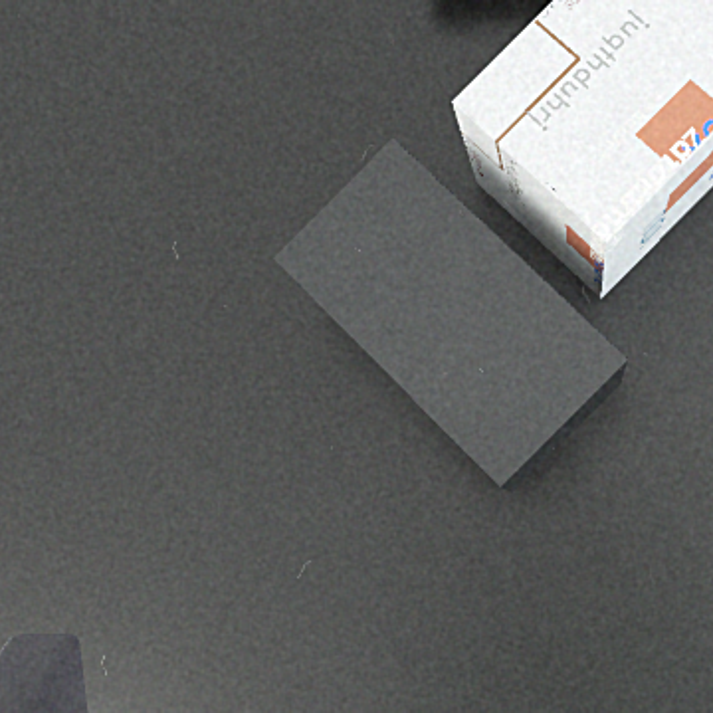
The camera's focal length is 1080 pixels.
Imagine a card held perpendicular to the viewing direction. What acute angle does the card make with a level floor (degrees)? 15°
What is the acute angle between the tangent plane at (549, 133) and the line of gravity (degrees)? 90°
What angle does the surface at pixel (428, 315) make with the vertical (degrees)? 90°
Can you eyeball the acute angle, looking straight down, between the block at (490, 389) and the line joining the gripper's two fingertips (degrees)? 47°
